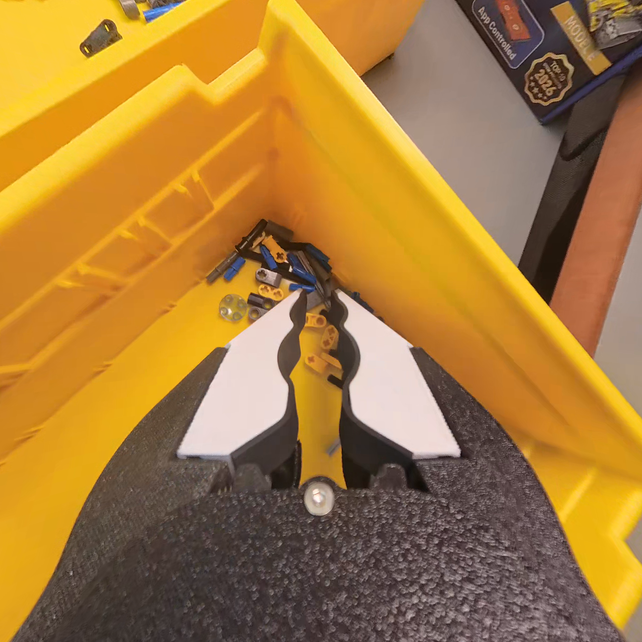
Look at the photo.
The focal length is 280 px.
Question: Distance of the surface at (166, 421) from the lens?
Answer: 2.8 in

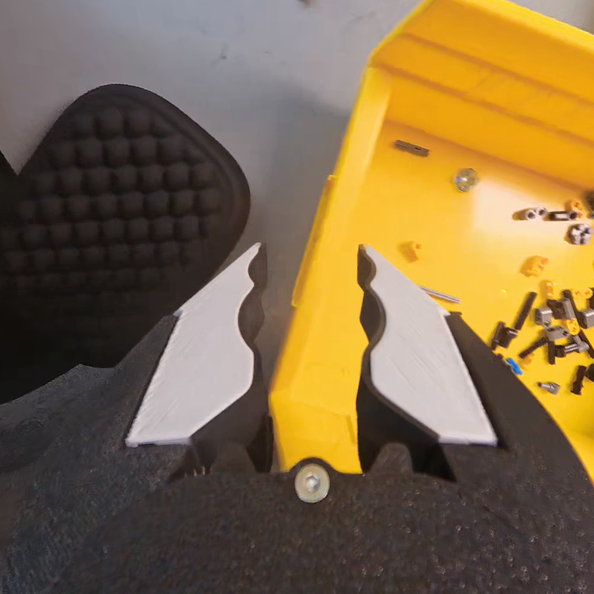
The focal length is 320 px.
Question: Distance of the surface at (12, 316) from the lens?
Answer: 8.8 in

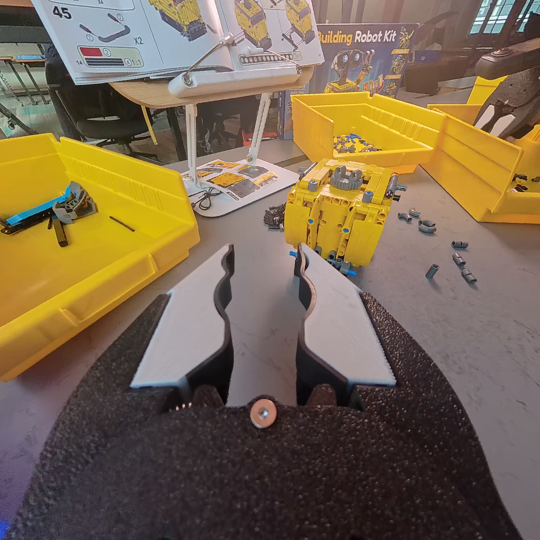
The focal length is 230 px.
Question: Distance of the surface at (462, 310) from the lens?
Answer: 9.0 in

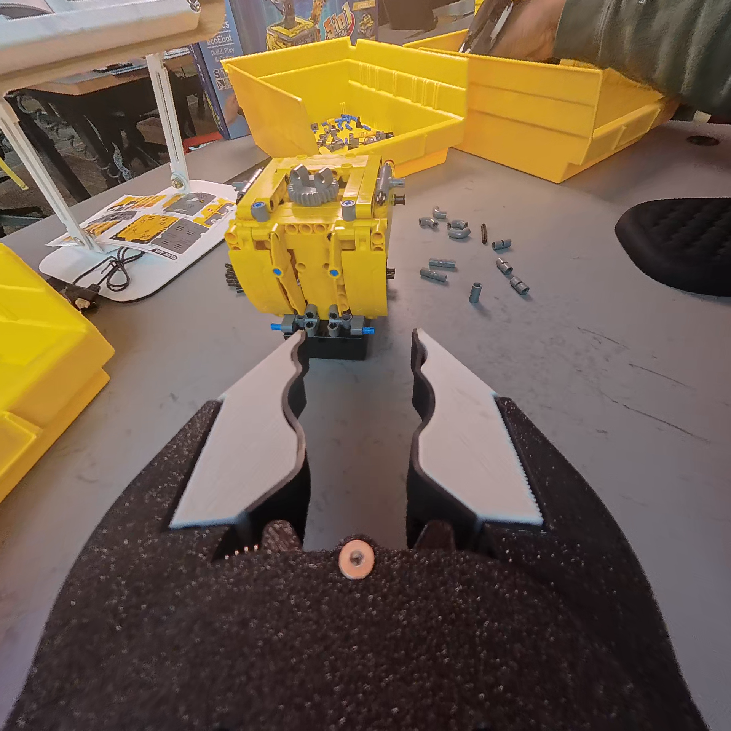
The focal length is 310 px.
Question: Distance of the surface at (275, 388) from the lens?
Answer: 3.8 in

